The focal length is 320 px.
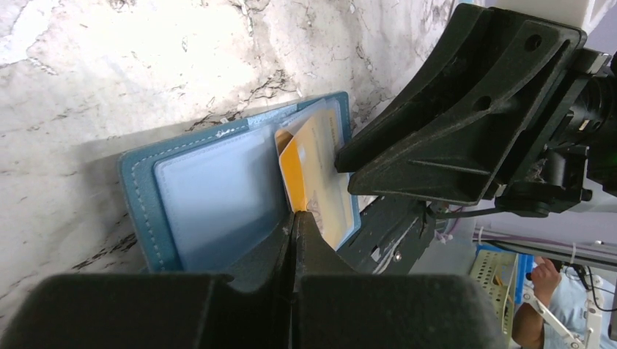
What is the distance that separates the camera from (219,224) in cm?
13.4

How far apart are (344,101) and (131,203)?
0.14 metres

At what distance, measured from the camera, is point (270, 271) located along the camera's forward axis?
0.08 metres

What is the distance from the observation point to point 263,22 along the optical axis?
154 millimetres

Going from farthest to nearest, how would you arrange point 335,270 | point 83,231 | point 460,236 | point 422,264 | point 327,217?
point 460,236 → point 422,264 → point 327,217 → point 83,231 → point 335,270

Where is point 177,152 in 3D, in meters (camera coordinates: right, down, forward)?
(-0.048, -0.008, 0.117)

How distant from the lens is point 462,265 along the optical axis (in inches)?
25.80

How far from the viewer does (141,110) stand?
11.3 cm

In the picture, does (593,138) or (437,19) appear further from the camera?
(437,19)

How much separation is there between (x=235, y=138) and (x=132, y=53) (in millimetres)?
48

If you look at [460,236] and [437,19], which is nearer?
[437,19]

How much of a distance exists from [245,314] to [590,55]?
0.601ft

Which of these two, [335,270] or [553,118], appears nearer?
[335,270]

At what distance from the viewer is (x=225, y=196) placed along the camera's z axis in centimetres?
13.6

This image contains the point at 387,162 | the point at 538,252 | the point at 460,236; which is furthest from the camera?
the point at 538,252

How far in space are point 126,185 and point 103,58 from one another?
0.04m

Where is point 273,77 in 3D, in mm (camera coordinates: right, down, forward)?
(-18, -50, 164)

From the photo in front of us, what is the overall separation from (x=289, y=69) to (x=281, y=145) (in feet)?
0.15

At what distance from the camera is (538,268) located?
3.870ft

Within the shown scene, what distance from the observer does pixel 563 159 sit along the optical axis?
33.7 cm

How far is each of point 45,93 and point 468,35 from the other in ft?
0.64

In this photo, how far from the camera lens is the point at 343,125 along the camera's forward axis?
209 mm

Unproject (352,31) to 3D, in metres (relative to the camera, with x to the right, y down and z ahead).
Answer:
(0.030, -0.098, 0.219)
